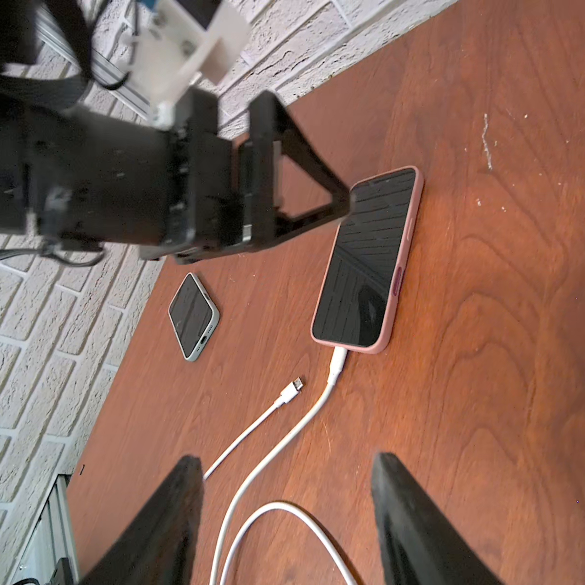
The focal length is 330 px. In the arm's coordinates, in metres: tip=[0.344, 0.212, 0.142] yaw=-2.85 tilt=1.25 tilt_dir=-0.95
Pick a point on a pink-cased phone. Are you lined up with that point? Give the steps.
Pink-cased phone: pixel (376, 348)
Where the gripper would land if it went straight down: (467, 511)
Gap right in the image ≈ -0.032 m
Gap up in the image ≈ 0.094 m
Image right, in the arm's axes = (cos(yaw), sin(yaw)) = (cos(-2.85), sin(-2.85)) = (-0.958, -0.287)
Image up, in the arm's axes = (-sin(yaw), cos(yaw)) = (0.287, -0.958)
Move = gap right * image right + gap up * image up = -0.032 * (-0.958, -0.287) + 0.094 * (0.287, -0.958) = (0.058, -0.081) m
Target = tip + move = (0.344, 0.212) + (0.058, -0.081) = (0.402, 0.131) m
Length of the move = sqrt(0.058^2 + (-0.081)^2) = 0.100 m
Lined up (within 0.02 m)? 0.100 >= 0.02, so no
